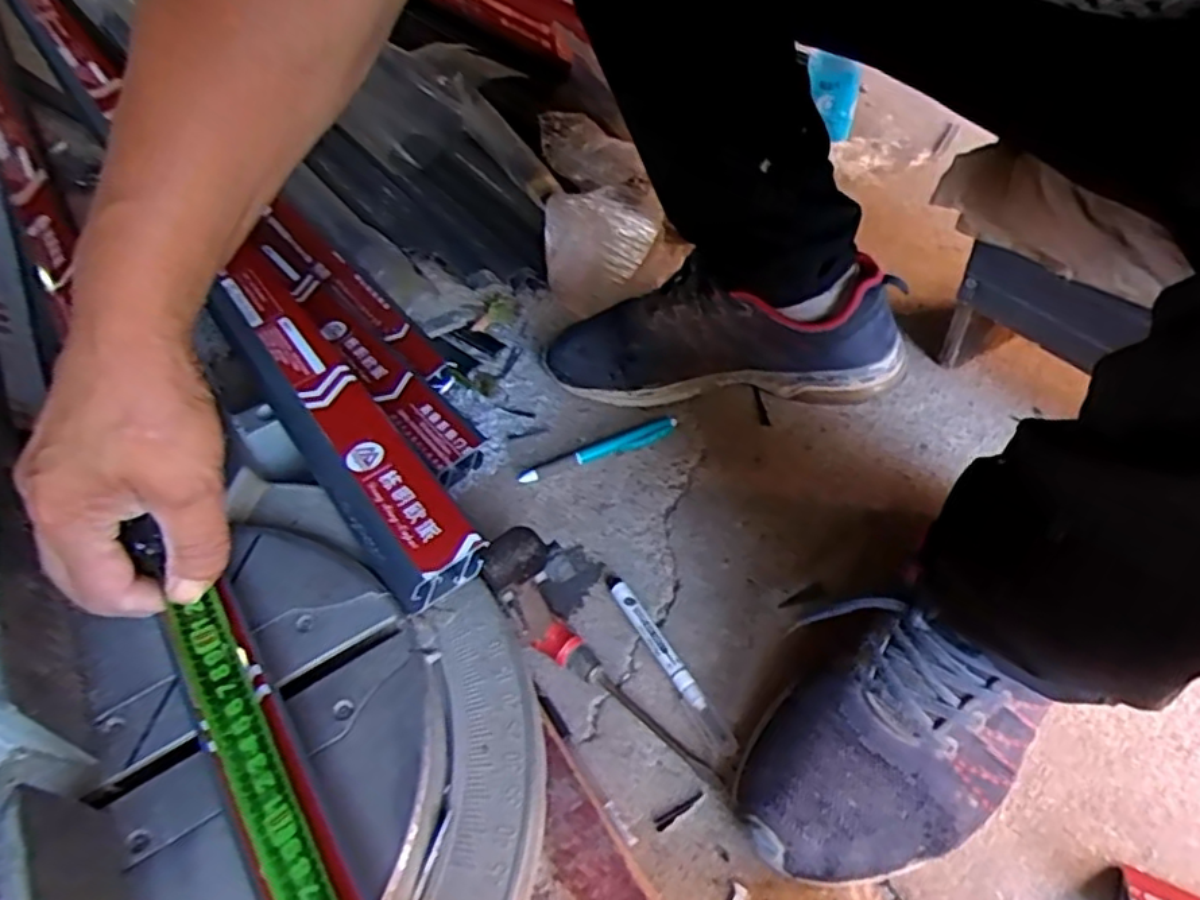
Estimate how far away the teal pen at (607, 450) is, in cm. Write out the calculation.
Edges: (517, 481), (678, 423)
Real span across the line of sight ≈ 13.3 cm
Span in pixels = √((678 - 517)² + (481 - 423)²) = 171 px
Focal length ≈ 760 px
Depth = focal length · real span / span in pixels = 760 · 13.3 / 171 = 59.1 cm
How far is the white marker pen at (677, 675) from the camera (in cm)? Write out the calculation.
Edges: (608, 570), (730, 757)
Real span across the line of sight ≈ 14.0 cm
Span in pixels = √((730 - 608)² + (757 - 570)²) = 223 px
Depth = focal length · real span / span in pixels = 760 · 14.0 / 223 = 47.7 cm
